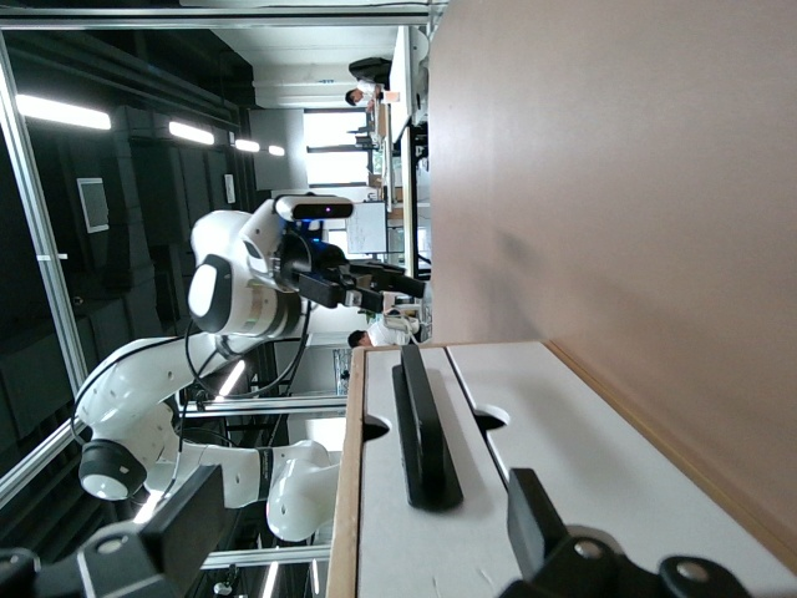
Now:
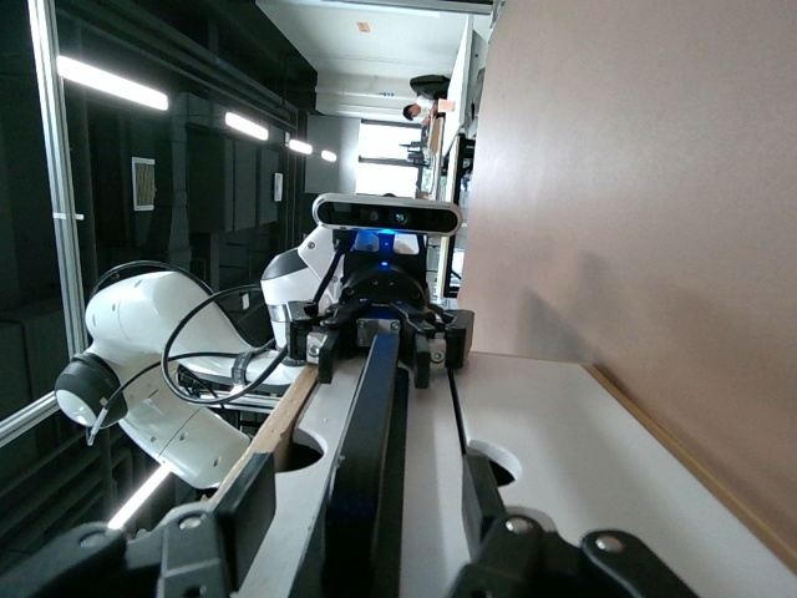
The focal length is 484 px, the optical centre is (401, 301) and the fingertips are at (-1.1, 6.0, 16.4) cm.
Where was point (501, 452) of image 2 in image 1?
[495, 409]
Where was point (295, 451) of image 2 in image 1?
[367, 429]
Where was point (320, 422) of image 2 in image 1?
[379, 408]
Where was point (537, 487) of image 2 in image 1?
[522, 428]
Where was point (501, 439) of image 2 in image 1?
[492, 400]
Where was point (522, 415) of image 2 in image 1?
[501, 382]
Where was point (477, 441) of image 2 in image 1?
[479, 404]
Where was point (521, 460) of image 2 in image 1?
[508, 412]
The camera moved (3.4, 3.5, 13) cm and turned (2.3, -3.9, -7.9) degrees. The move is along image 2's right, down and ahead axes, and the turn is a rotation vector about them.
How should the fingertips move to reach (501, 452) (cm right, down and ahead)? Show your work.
Same point in image 1: (495, 409)
Lens distortion: small, but the parallax is too slight for a reliable depth
Depth ≈ 22.0 cm
Right of the camera = (x − centre x) × depth / focal length = (501 − 401) × 22.0 / 484 = 4.5 cm
Down from the camera = (y − centre y) × depth / focal length = (452 − 301) × 22.0 / 484 = 6.9 cm
Offset = (right, down, depth) − fingertips = (4.5, 6.9, 22.0) − (-1.1, 6.0, 16.4) = (5.6, 0.9, 5.6) cm
Would closing now pinch that exact spot? no
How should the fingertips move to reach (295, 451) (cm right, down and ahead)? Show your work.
Same point in image 1: (367, 429)
Lens distortion: small
Corrected for the turn = (367, 429) rotated by (-2.3, 3.9, 7.9) degrees = (381, 446)
Shift in x = 381 − 295 = 86 px
Pixels from centre = 381 − 401 = -20 px
Depth = (focal length × move right − pixels from centre × move ahead) / shift = (484 × 3.4 − (-20) × 13) / 86 = (1645.6 − (-260)) / 86 = 1905.6 / 86 = 22.2 cm
Right of the camera = (x − centre x) × depth / focal length = (295 − 401) × 22.2 / 484 = -4.9 cm
Down from the camera = (y − centre y) × depth / focal length = (451 − 301) × 22.2 / 484 = 6.9 cm
Offset = (right, down, depth) − fingertips = (-4.9, 6.9, 22.2) − (-1.1, 6.0, 16.4) = (-3.8, 0.9, 5.8) cm
Would closing now pinch that exact spot? no
